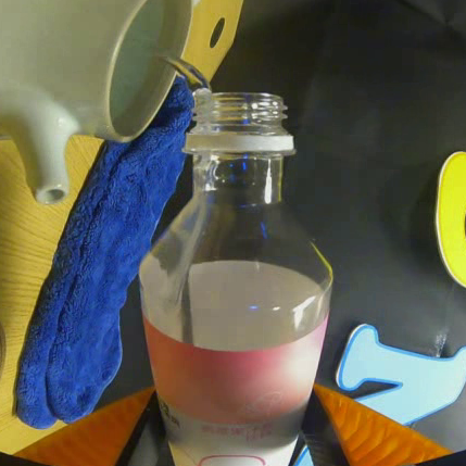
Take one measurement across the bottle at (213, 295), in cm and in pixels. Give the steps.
Real span ≈ 5.1 cm
Edges: (141, 295), (329, 295)
Apparent span = 329 - 141 = 188 px
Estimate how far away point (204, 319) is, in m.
0.083
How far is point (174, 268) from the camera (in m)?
0.089
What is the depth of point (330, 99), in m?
0.582
